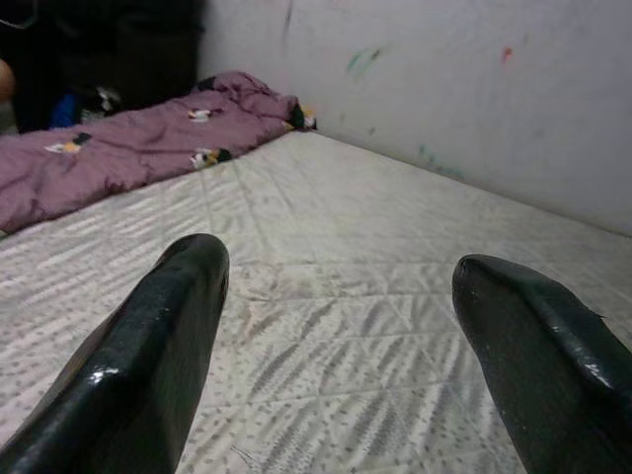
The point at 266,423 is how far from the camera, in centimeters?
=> 48.5 centimeters
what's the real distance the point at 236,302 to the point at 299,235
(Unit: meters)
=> 0.256 meters
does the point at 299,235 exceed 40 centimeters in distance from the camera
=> yes
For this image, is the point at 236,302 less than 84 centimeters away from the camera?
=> yes
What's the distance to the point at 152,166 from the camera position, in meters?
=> 0.988 meters
